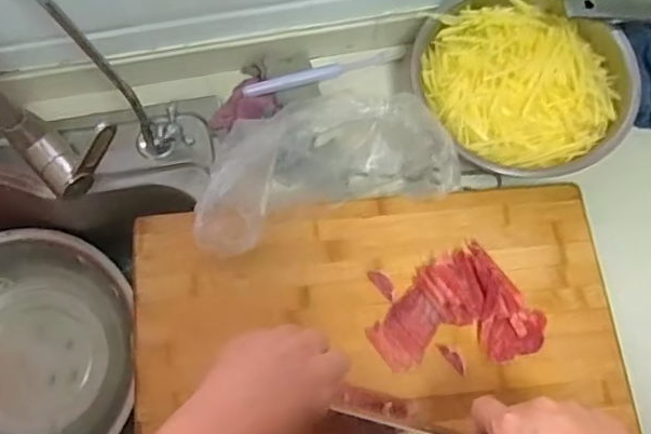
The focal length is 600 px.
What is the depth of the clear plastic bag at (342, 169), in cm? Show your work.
Endpoints: (193, 223), (454, 146)
Physical size ≈ 26.7 cm
Size in the image = √((454 − 193)² + (223 − 146)²) = 272 px
Depth = focal length × physical size / size in the image = 600 × 26.7 / 272 = 58.9 cm
